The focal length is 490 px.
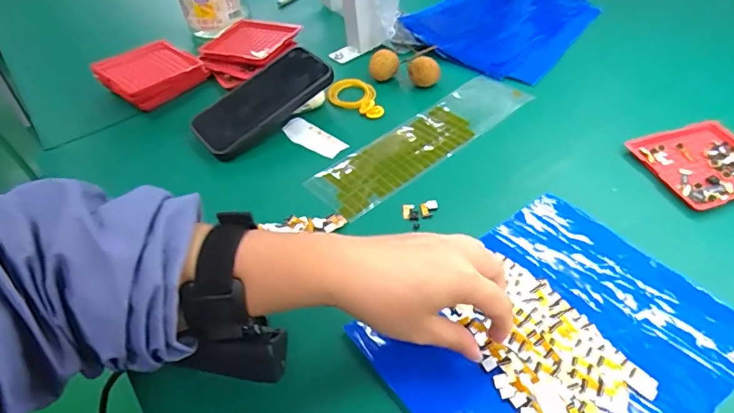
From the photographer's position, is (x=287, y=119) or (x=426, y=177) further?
(x=287, y=119)

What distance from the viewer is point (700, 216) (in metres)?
0.415

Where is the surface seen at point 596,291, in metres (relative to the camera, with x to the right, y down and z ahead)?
(0.176, 0.065, 0.376)

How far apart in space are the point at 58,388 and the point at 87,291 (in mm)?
89

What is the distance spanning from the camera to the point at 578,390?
1.048 ft

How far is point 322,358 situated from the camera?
35.1 centimetres

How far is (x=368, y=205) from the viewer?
45.5 centimetres

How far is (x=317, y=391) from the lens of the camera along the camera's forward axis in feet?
1.119

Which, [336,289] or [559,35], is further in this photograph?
[559,35]

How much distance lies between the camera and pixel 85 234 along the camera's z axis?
0.825 feet

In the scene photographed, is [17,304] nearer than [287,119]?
Yes

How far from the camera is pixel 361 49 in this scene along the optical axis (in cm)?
63.9

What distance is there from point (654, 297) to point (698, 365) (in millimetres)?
54

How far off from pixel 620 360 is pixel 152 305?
299mm

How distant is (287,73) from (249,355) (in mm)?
349

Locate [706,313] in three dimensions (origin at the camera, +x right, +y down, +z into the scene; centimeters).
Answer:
(24.4, 7.7, 35.3)

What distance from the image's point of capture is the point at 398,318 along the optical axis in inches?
11.23

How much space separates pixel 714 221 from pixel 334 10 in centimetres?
55.4

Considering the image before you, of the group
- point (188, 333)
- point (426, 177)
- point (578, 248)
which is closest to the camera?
point (188, 333)

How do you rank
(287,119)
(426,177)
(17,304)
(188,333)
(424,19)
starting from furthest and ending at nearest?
(424,19)
(287,119)
(426,177)
(188,333)
(17,304)

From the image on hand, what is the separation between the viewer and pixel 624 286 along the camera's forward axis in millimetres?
376

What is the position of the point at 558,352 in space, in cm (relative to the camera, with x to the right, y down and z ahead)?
(13.2, 10.1, 33.9)

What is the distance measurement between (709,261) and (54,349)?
45.1 centimetres
